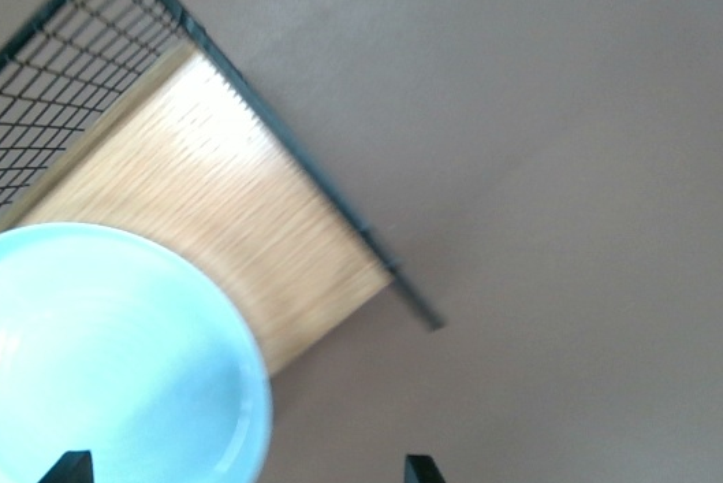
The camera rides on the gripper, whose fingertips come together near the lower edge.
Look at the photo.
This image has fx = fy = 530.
- the plate @ x=82, y=383 horizontal offset from tool tip: Left 95 mm
- the plate @ x=82, y=383 approach depth from the gripper tips: 108 mm
